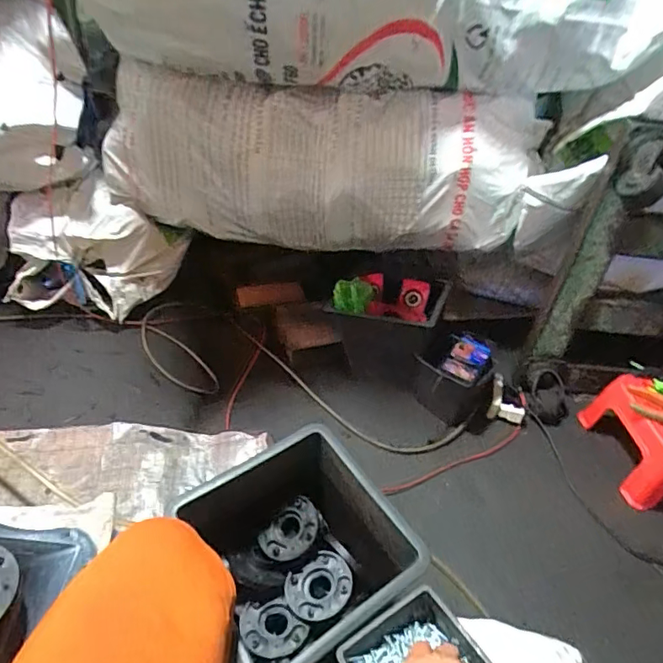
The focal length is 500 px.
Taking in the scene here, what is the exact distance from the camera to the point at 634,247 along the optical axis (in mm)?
980

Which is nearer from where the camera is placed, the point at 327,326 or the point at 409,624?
the point at 409,624

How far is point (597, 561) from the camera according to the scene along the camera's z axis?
934mm

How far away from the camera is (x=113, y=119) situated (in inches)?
44.56

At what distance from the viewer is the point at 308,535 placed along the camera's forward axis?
0.76 metres

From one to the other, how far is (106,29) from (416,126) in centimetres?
67.5

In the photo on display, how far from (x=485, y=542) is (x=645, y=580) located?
11.45 inches

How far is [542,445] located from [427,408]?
0.26 m

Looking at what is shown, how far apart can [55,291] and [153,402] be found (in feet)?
1.15

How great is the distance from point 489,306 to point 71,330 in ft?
3.67

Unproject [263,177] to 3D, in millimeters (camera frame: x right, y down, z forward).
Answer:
(-141, -319, 1040)

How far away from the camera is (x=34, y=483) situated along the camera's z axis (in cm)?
91.5

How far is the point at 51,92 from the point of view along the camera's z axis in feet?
3.37

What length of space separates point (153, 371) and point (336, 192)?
0.57 metres

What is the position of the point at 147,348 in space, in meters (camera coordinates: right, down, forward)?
(-0.431, 0.040, 1.176)

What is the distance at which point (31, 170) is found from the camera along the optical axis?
1.02m

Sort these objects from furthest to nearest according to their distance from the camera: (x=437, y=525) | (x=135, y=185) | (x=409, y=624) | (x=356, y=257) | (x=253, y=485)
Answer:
1. (x=356, y=257)
2. (x=135, y=185)
3. (x=437, y=525)
4. (x=253, y=485)
5. (x=409, y=624)

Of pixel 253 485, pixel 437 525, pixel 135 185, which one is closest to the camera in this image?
pixel 253 485

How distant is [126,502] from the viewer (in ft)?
2.93

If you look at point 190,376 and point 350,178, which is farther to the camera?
point 190,376

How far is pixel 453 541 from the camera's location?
95.8 cm

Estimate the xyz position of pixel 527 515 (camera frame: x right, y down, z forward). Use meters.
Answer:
(0.382, 0.359, 0.977)
